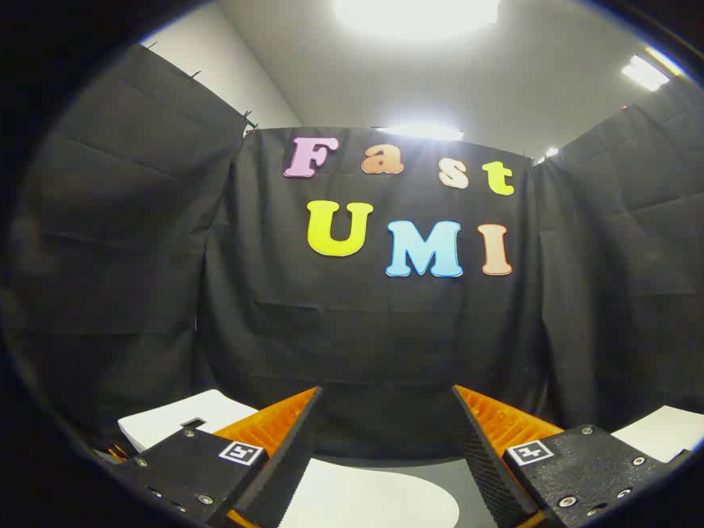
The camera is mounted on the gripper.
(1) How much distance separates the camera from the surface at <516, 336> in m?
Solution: 1.06
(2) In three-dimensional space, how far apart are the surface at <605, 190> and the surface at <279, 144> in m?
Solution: 1.72
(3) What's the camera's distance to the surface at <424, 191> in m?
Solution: 1.29
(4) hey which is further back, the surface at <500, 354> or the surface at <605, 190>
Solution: surface at <500, 354>
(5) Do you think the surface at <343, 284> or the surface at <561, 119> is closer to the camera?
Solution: surface at <343, 284>
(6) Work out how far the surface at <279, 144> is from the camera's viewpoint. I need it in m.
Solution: 1.40
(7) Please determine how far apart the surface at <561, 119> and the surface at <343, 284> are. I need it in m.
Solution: 2.91
